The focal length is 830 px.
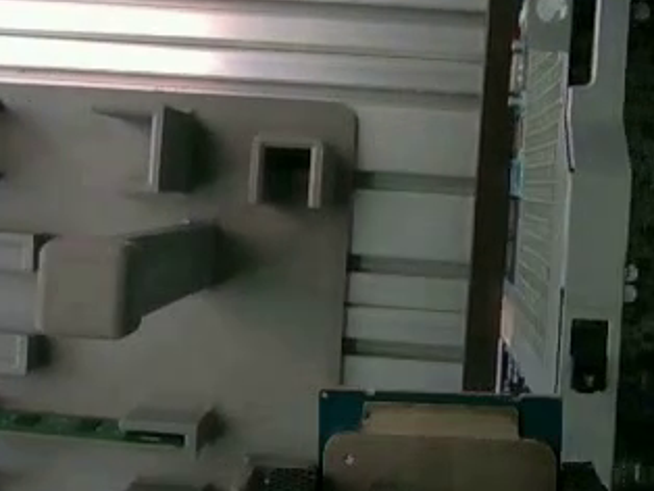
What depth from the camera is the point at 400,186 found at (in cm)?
39.2

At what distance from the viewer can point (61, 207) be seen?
1.321 ft

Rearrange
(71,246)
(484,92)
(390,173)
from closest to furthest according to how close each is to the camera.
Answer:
(71,246), (484,92), (390,173)

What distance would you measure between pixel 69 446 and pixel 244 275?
0.12 metres

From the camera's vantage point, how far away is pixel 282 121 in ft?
1.28

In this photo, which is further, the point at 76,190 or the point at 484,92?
the point at 76,190

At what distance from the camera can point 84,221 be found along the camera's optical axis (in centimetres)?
40.2

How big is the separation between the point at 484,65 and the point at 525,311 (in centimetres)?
14.3

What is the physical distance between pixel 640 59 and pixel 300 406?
0.22 meters

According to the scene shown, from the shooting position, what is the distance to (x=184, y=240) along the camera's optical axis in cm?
34.9

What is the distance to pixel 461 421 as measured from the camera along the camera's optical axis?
161 millimetres

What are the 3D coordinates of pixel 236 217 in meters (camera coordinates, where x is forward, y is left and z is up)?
(0.394, 0.042, 0.014)

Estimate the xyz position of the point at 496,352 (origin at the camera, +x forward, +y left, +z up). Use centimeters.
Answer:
(37.4, -7.7, -4.8)

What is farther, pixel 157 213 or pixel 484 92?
pixel 157 213

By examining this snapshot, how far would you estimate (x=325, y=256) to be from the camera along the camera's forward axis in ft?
1.28

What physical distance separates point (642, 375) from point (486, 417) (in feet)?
0.75

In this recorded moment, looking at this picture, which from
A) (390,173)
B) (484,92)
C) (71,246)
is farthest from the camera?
(390,173)

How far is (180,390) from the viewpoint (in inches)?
15.86

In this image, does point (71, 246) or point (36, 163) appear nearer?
point (71, 246)

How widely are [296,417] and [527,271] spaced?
152mm

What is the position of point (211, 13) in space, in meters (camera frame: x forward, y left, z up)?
(0.395, 0.055, 0.112)

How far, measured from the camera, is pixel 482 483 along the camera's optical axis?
0.499 feet

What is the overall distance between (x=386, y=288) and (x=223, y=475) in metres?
0.12
